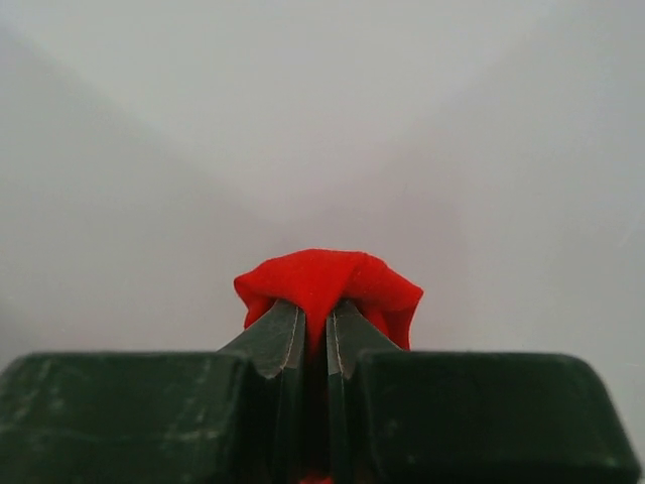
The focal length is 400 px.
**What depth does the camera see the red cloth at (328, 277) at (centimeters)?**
12.0 cm.

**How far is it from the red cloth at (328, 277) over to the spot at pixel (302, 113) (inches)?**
9.4 in.

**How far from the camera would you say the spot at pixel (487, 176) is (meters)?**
0.327 m.

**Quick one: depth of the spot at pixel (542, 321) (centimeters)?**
41.2 cm.

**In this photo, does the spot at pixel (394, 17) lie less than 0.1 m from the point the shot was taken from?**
No.

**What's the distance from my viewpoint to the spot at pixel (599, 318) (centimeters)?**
39.6 cm.

